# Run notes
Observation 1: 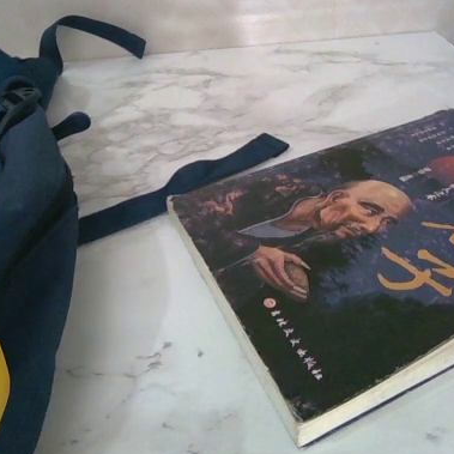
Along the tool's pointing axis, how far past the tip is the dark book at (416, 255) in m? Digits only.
0.116
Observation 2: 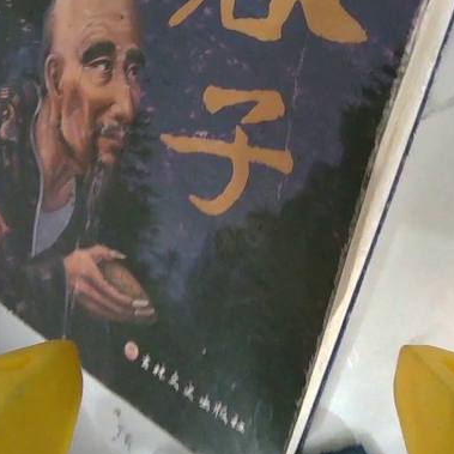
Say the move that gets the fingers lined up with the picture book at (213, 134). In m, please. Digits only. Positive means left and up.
(+0.006, +0.036)
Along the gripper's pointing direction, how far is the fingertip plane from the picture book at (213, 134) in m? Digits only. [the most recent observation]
0.037
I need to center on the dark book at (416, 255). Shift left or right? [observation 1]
right
